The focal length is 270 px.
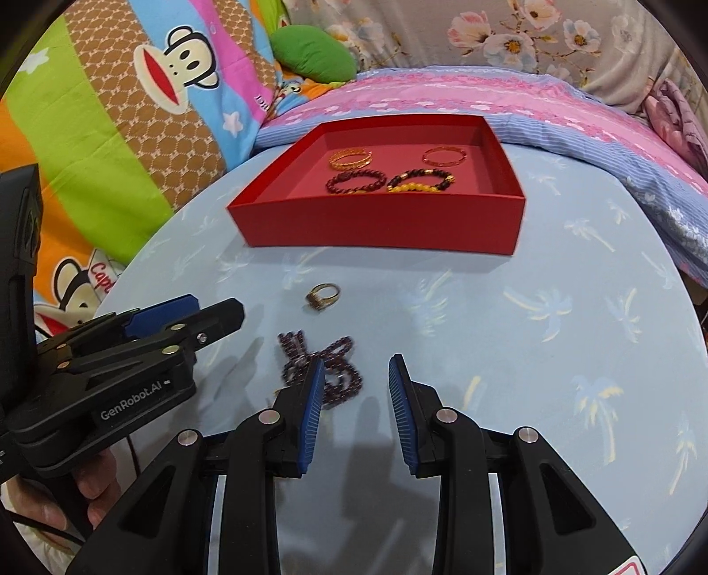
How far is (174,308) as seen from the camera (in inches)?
5.96

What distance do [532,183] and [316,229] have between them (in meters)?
0.240

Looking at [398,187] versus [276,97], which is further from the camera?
[276,97]

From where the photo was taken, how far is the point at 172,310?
150 mm

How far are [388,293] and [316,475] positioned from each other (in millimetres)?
123

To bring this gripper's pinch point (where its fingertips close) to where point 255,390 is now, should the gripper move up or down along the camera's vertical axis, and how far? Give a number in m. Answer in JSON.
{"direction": "down", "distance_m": 0.022}

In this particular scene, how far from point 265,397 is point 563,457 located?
0.569 ft

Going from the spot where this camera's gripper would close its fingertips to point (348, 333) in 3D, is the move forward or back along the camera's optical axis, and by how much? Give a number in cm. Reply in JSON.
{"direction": "forward", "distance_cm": 4.2}

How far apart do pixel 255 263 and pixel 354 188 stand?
138 millimetres

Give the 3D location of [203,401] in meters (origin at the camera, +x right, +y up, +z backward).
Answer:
(-0.103, -0.071, -0.156)

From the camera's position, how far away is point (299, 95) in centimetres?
60.6

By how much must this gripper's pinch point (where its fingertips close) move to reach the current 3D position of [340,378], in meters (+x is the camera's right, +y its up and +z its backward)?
(-0.009, -0.010, -0.022)

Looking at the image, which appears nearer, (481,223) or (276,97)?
(481,223)

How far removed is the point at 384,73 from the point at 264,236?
1007 mm

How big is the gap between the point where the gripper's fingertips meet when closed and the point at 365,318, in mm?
52

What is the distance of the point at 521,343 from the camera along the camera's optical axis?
0.139m

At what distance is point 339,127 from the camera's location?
0.353 m

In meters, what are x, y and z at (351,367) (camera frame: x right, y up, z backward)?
(-0.002, -0.039, -0.152)

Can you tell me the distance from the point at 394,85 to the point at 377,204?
670mm

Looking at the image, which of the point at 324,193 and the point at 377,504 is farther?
the point at 324,193

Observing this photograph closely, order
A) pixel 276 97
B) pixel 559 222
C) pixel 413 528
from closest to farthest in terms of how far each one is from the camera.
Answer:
1. pixel 413 528
2. pixel 559 222
3. pixel 276 97

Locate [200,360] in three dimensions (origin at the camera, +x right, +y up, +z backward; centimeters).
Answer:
(-11.7, -4.8, -17.9)

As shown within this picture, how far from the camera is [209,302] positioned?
0.218 meters

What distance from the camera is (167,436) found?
0.462 feet

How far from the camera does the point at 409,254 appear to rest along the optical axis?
0.665 ft

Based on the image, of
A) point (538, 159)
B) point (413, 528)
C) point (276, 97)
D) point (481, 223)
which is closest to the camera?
point (413, 528)

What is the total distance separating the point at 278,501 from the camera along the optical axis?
110 millimetres
